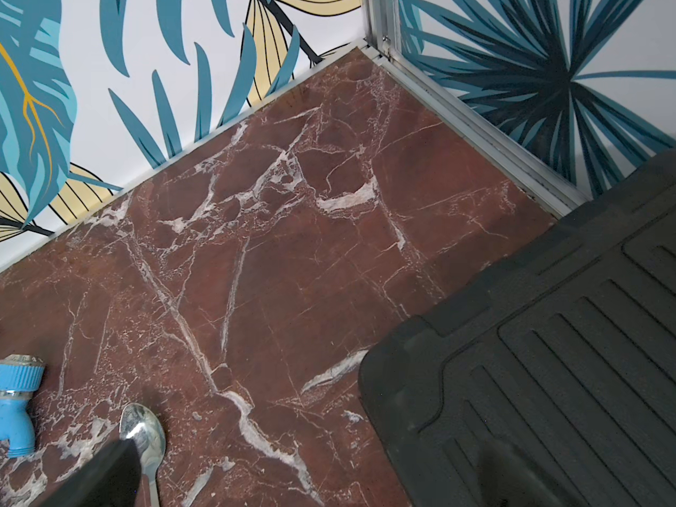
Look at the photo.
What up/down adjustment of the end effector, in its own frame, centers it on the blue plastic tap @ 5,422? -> 19.3cm down
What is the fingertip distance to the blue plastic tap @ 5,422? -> 37.8cm
